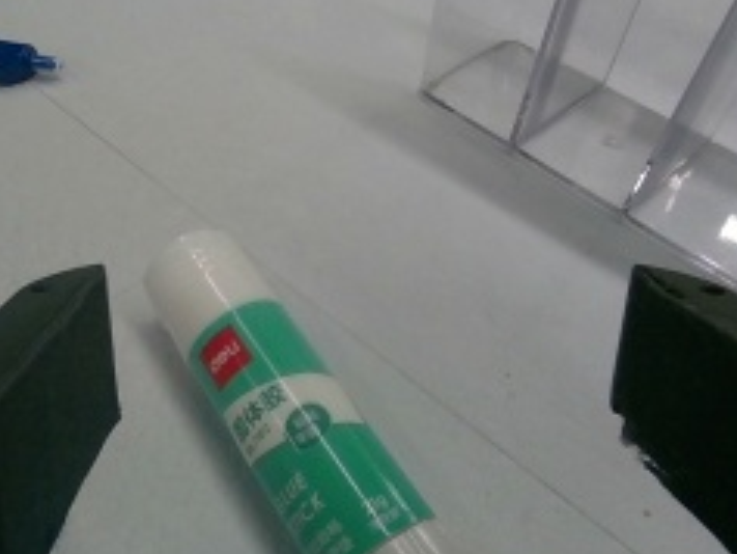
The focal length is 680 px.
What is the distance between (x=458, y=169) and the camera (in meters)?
0.222

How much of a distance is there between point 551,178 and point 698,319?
145 mm

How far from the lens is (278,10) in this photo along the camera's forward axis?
0.277 m

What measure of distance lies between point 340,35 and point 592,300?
0.147 meters

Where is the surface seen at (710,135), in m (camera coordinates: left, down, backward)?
(-0.087, -0.036, -0.181)

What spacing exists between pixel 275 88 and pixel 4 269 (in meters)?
0.114

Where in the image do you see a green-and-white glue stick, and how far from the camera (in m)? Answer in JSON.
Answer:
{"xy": [315, 440], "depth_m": 0.128}

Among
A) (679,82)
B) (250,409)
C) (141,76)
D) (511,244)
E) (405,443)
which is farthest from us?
(141,76)

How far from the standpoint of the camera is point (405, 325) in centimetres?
17.9

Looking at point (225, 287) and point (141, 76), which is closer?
point (225, 287)

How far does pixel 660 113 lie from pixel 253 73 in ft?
0.451

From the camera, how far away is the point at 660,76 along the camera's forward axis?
0.181 meters

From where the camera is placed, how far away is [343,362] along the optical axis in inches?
6.67

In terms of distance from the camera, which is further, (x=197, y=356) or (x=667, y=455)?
(x=197, y=356)

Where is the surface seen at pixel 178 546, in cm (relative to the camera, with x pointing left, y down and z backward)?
(3.9, 5.5, -13.7)

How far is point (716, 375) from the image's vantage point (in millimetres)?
82

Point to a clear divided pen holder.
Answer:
(719,66)

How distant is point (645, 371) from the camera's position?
0.093 metres

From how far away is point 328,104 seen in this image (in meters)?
0.238
